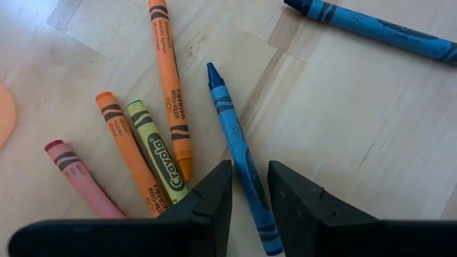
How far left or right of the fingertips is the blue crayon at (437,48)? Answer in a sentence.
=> The horizontal offset in the image from the tool tip to the blue crayon at (437,48) is 8.5cm right.
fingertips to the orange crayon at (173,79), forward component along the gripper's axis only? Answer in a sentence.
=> Depth-wise, along the approach, the orange crayon at (173,79) lies in front of the fingers by 1.4cm.
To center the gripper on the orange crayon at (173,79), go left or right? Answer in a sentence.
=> The orange crayon at (173,79) is positioned to the gripper's left.
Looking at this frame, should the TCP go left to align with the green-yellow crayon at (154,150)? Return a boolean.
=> true
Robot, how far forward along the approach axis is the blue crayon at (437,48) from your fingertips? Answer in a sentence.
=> The fingertips would come level with the blue crayon at (437,48) after a forward move of 1.6cm.
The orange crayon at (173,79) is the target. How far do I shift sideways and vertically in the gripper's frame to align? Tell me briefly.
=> Move 3.7cm left and 4.1cm up.
